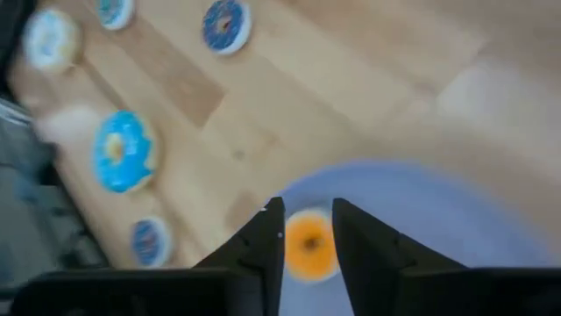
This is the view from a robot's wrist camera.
Q: Which half of the photo could you skip when looking for the blue-iced donut at <125, 146>, right or left?
A) right
B) left
A: A) right
Q: Judged from the camera's view, is the sentence 'the blue-iced donut at <125, 146> is not on the gripper's right' false or true?
A) true
B) false
A: A) true
